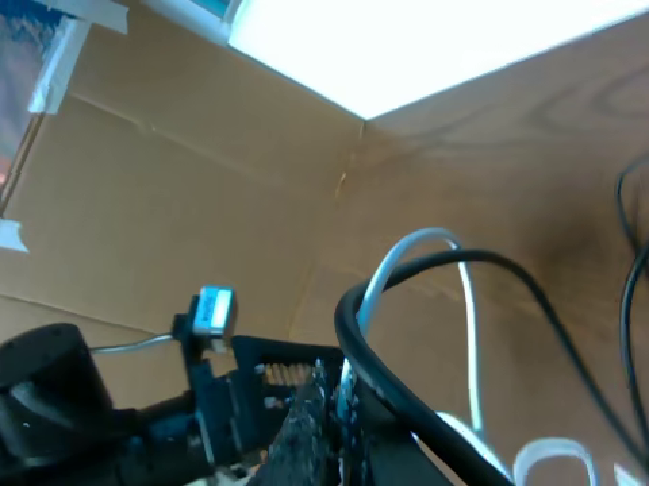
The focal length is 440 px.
What depth would a depth sensor at the camera report for the surface at <483, 338>? Measure in metres. Leave out the unit.
=> 0.490
Depth of the surface at <364, 211> minus depth of the surface at <453, 38>? Measure in metres. Leave out the unit.
=> 0.243
Find which of the surface at <175, 465> and the surface at <640, 425> lies farther from the camera.
=> surface at <640, 425>
